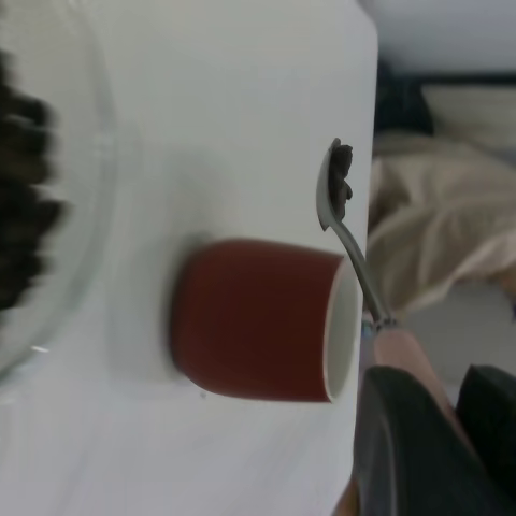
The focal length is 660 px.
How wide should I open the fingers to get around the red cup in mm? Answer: 112 mm
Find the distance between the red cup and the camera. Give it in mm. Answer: 330 mm
